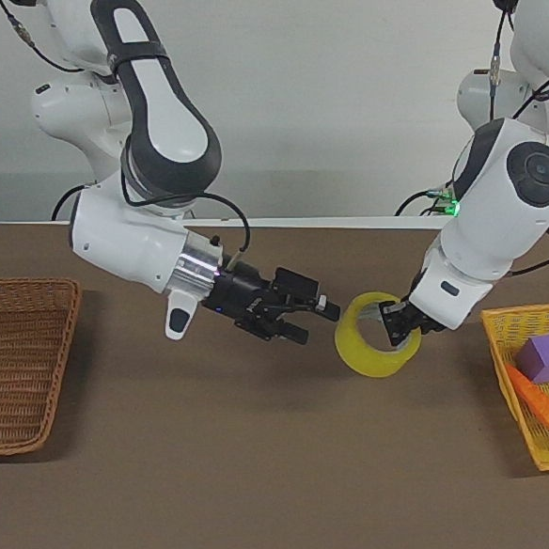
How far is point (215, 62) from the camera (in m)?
1.584
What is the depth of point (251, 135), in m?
1.769
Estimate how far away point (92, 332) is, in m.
1.074
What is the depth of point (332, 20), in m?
1.498
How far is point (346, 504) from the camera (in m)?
0.892
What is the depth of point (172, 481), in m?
0.909
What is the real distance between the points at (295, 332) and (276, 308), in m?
0.092
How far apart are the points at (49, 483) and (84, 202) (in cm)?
47.4
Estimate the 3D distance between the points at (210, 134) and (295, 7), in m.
1.048
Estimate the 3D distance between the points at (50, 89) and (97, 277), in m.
0.351
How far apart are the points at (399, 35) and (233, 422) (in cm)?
116.8
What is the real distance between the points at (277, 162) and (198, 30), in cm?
46.6
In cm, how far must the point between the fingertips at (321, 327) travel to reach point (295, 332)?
4.7
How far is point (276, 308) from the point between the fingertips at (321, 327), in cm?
8.3
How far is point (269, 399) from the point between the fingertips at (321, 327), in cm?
24.7
